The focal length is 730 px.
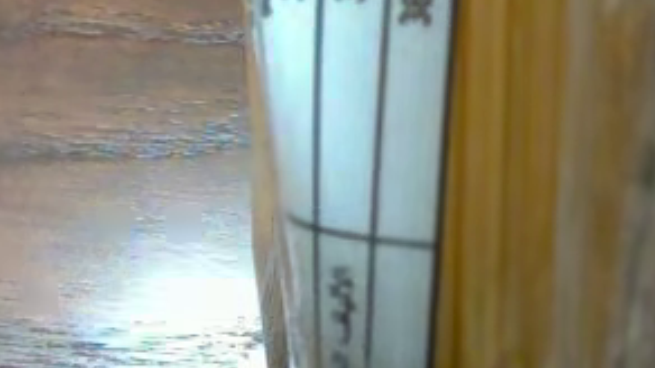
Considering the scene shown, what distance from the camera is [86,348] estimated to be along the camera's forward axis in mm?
126

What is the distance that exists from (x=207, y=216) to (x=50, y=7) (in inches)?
1.50

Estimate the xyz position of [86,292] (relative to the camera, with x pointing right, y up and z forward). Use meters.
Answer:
(-0.038, -0.017, 0.124)

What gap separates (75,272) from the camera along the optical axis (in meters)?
0.12

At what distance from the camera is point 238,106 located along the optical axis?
112 mm

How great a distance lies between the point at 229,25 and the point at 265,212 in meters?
0.03

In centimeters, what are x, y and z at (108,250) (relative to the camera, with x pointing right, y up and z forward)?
(-3.3, -1.0, 12.1)

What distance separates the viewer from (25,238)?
4.87 inches

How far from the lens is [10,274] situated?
0.412 ft

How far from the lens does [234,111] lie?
112mm

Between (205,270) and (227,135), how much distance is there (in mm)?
22

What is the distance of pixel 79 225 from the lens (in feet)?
0.40

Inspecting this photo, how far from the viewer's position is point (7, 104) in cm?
11.9

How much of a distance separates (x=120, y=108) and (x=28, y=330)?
0.134ft

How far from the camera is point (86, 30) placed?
0.374ft

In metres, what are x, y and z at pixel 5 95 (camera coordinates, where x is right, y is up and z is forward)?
(-0.048, 0.013, 0.119)
